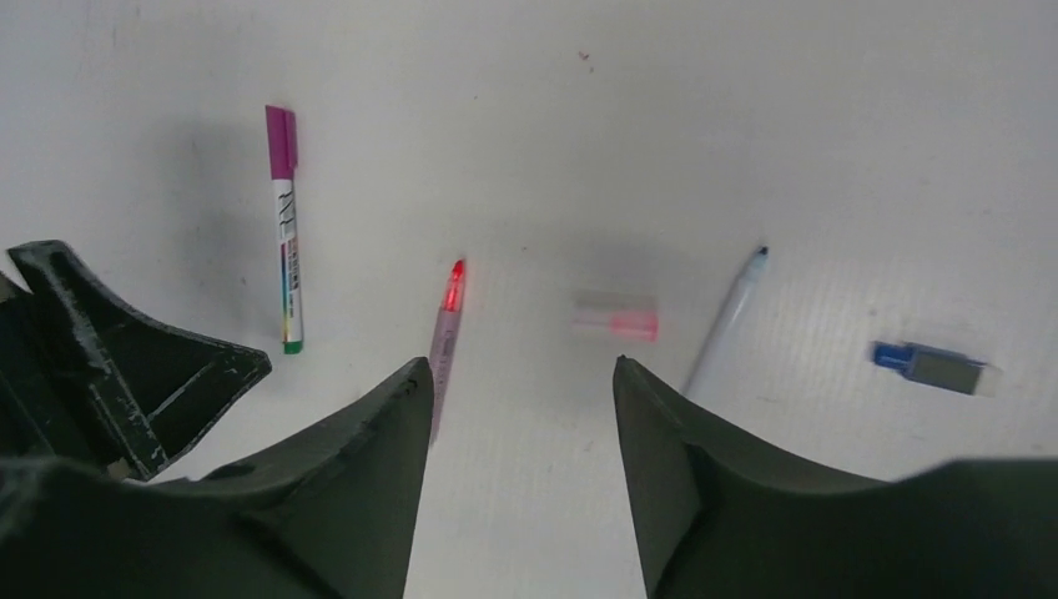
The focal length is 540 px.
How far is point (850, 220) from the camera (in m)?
0.221
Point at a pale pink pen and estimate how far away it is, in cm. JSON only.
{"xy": [446, 331], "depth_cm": 28.3}
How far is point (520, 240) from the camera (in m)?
0.267
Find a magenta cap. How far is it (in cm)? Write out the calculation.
Pixel: (277, 115)
Edges: (280, 107), (283, 179)
Size in the image = √((283 − 280)² + (179 − 107)²) = 72 px
Physical size ≈ 4.0 cm
Depth = focal length × physical size / size in the image = 540 × 4.0 / 72 = 30.0 cm
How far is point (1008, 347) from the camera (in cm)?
20.7
